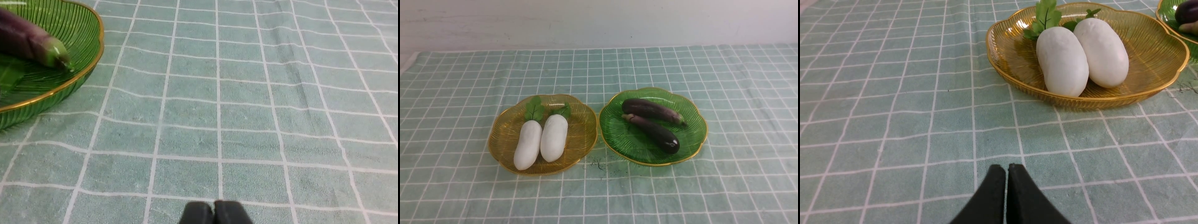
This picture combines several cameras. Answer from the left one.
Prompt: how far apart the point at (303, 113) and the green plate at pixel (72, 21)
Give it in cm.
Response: Around 23.4 cm

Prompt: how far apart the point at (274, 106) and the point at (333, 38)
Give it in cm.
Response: Around 17.4 cm

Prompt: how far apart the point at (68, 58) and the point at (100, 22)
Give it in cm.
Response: Around 4.5 cm

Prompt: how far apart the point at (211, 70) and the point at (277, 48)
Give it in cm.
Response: Around 9.3 cm

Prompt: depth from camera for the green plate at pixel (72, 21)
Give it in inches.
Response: Around 18.0 in

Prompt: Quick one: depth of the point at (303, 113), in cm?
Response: Around 41.1 cm

